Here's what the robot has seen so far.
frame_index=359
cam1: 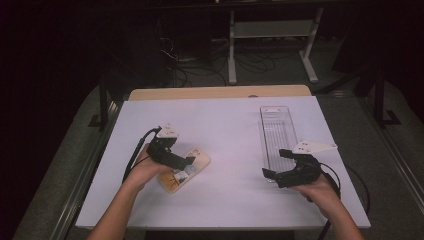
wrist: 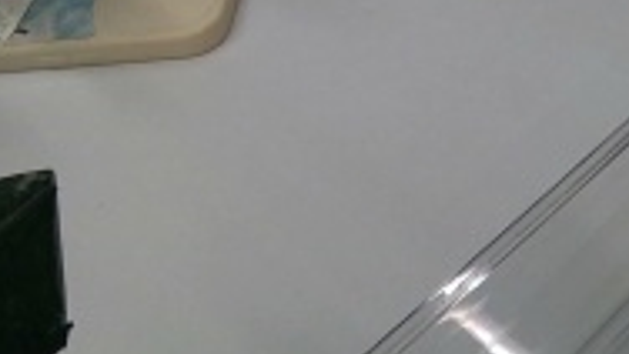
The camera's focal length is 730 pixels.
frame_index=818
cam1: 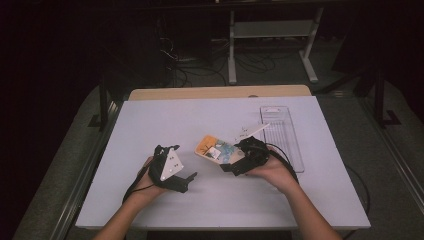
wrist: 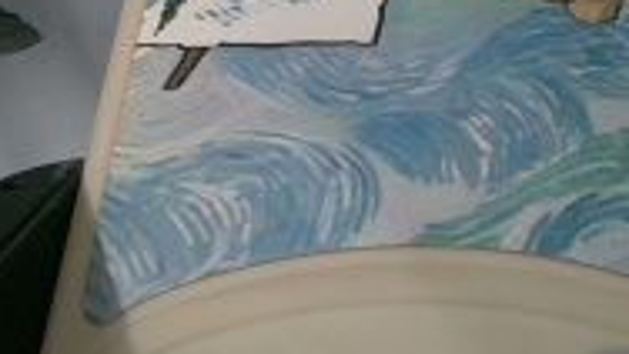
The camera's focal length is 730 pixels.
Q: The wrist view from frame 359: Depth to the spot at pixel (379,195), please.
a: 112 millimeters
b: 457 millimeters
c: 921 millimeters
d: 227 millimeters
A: d
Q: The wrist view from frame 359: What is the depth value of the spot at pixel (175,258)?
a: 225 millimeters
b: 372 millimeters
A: a
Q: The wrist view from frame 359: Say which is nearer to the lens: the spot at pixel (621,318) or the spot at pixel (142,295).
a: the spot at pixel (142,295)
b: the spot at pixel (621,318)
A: b
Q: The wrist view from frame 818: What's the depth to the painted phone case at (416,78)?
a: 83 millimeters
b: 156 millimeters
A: a
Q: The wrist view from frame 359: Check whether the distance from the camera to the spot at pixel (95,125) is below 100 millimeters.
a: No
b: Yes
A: a
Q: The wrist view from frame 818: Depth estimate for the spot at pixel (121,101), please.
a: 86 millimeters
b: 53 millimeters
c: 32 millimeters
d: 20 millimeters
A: a
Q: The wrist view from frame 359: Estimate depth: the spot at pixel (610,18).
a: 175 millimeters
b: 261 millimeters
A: b
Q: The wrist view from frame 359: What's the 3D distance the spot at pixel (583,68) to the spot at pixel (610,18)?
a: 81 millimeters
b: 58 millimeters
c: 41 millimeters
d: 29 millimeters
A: d
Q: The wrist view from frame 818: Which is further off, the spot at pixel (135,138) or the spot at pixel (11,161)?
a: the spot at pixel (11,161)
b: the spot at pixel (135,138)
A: a
